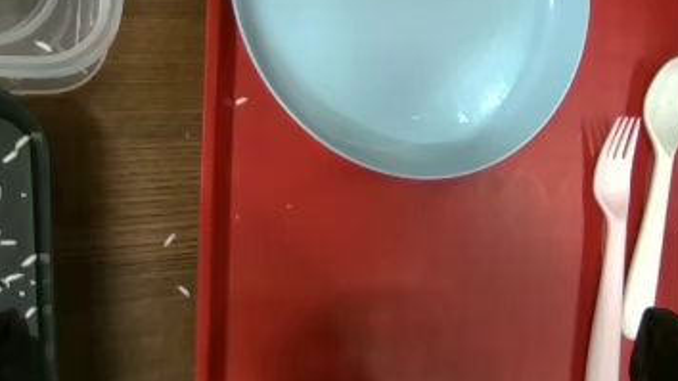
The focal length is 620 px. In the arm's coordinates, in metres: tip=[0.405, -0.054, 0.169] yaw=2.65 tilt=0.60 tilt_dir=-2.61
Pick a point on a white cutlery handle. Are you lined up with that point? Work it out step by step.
White cutlery handle: at (648, 251)
Going straight down, the gripper lands at: (189, 218)
Offset right in the picture ≈ 0.246 m
Offset up in the picture ≈ -0.024 m
Picture right, in the arm's axes = (cos(yaw), sin(yaw)) = (cos(2.65), sin(2.65)) = (-0.882, 0.472)
Picture up, in the arm's axes = (-sin(yaw), cos(yaw)) = (-0.472, -0.882)
Move = offset right × picture right + offset up × picture up = 0.246 × (-0.882, 0.472) + (-0.024) × (-0.472, -0.882) = (-0.206, 0.137) m
Target = tip + move = (0.405, -0.054) + (-0.206, 0.137) = (0.199, 0.083) m
Length of the move = √((-0.206)² + 0.137²) = 0.247 m
Lined up (within 0.02 m)? 0.247 ≥ 0.02, so no
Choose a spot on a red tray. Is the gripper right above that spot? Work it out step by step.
Red tray: at (397, 288)
Going straight down, the gripper lands at: (189, 218)
Offset right in the picture ≈ 0.099 m
Offset up in the picture ≈ -0.036 m
Picture right, in the arm's axes = (cos(yaw), sin(yaw)) = (cos(2.65), sin(2.65)) = (-0.882, 0.472)
Picture up, in the arm's axes = (-sin(yaw), cos(yaw)) = (-0.472, -0.882)
Move = offset right × picture right + offset up × picture up = 0.099 × (-0.882, 0.472) + (-0.036) × (-0.472, -0.882) = (-0.070, 0.078) m
Target = tip + move = (0.405, -0.054) + (-0.070, 0.078) = (0.335, 0.024) m
Length of the move = √((-0.070)² + 0.078²) = 0.105 m
Lined up (within 0.02 m)? 0.105 ≥ 0.02, so no
